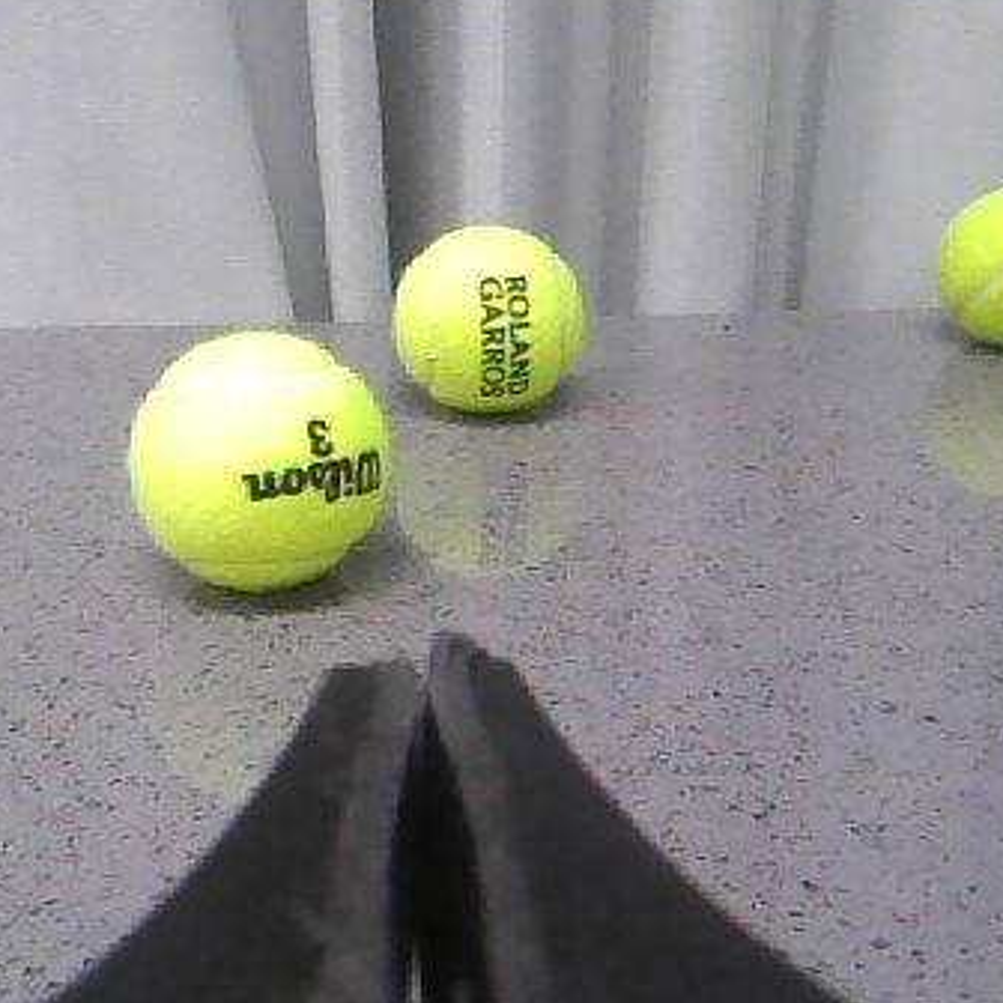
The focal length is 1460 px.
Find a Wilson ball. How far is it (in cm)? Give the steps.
Location: (258, 437)
Opposite edges: (171, 555), (345, 365)
Span in the image = √((345 − 171)² + (555 − 365)²) = 258 px
True span ≈ 6.7 cm
Distance = focal length × true span / span in the image = 1460 × 6.7 / 258 = 37.9 cm
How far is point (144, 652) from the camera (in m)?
0.363
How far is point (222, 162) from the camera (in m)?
0.644
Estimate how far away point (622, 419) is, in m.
0.531
